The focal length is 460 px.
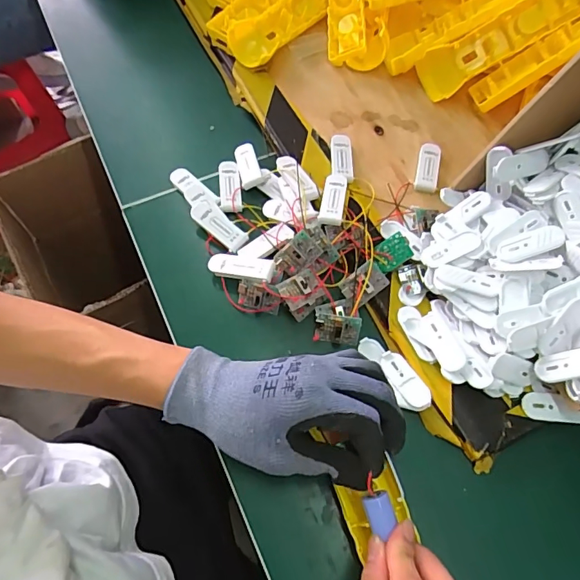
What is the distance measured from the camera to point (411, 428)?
345 mm

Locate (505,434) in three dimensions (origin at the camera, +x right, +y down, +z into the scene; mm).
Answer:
(156, 104, 333)

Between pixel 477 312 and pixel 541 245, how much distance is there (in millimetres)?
68

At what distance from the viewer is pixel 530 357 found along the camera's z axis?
0.336 meters

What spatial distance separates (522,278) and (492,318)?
0.037 metres

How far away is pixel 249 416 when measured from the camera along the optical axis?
29.4 centimetres

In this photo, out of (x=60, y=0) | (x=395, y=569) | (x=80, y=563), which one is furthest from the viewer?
(x=60, y=0)

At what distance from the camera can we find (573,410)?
33.4cm

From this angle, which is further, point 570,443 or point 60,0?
point 60,0

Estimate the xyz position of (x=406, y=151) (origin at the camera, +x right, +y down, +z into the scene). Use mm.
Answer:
(113, -135, 449)

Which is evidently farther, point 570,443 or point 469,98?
point 469,98

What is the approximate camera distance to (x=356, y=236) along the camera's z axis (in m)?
0.394

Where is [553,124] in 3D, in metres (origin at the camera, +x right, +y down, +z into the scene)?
(0.198, -0.124, 0.345)

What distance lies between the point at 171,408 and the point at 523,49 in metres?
0.454

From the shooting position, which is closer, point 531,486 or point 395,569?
point 395,569

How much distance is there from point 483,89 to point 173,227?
1.114 feet

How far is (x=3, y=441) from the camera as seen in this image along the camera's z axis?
0.440 meters

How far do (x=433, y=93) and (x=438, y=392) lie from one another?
1.028 feet

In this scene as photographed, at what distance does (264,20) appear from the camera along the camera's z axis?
0.497 m

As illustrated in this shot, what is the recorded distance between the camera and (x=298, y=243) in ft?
1.261

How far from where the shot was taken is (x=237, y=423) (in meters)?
0.298

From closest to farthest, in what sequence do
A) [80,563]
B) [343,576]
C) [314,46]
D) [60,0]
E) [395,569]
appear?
[395,569], [343,576], [80,563], [314,46], [60,0]
